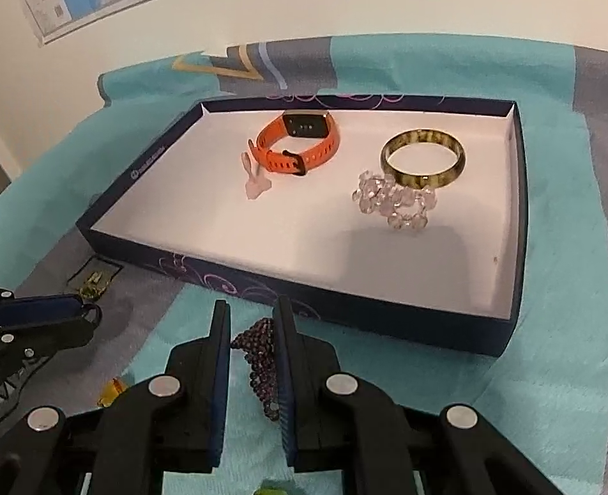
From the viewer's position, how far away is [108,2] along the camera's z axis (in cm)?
45.8

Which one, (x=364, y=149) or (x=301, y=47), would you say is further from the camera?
(x=301, y=47)

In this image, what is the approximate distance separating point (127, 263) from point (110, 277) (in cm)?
1.7

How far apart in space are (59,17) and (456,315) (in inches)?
30.12

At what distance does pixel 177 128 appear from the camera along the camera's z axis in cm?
34.9

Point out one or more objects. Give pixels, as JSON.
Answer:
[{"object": "purple beaded bracelet", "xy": [257, 358]}]

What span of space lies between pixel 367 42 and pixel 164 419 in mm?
390

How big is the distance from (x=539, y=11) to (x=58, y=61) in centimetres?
82.0

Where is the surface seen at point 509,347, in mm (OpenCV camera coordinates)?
(100, 49, 167)

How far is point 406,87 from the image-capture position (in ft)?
1.199

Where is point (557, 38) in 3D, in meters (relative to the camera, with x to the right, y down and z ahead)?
(0.249, -0.185, 0.273)

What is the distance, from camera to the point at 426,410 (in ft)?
0.520

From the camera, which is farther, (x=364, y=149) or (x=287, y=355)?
(x=364, y=149)

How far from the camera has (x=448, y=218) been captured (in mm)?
230

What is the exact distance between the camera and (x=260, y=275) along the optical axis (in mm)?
193

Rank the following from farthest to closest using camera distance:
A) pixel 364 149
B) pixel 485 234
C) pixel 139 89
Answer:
pixel 139 89, pixel 364 149, pixel 485 234

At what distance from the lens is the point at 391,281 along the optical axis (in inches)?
8.29

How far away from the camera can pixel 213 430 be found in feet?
0.224
